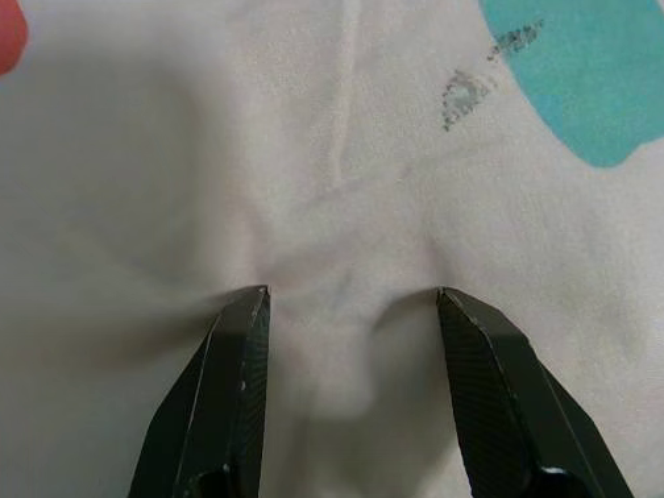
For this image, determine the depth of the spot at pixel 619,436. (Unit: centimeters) Approximately 11.2 cm.
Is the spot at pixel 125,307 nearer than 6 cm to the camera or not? No.
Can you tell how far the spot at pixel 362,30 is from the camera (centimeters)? Approximately 10.7 cm.
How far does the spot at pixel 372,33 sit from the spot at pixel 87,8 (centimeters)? Approximately 5.7 cm.
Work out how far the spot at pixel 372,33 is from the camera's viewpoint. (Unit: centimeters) Approximately 10.7 cm.
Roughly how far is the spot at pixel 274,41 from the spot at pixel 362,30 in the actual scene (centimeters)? Approximately 1.8 cm.
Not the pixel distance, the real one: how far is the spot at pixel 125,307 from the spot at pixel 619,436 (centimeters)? Approximately 10.3 cm.
